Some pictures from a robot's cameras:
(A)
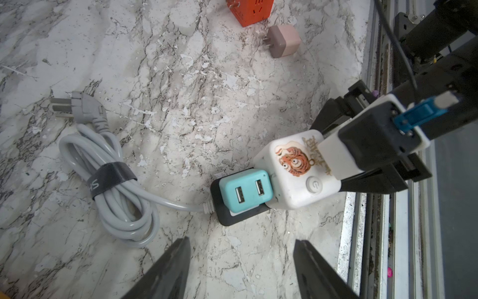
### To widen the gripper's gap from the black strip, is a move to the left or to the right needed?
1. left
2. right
2. right

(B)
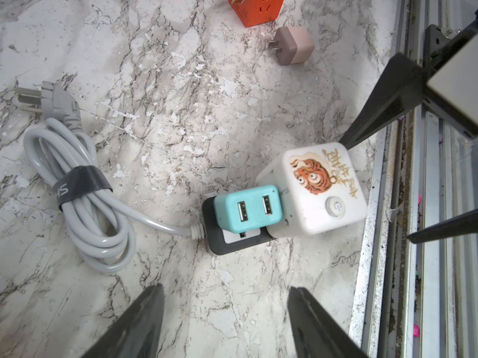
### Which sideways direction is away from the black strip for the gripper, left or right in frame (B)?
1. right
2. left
1. right

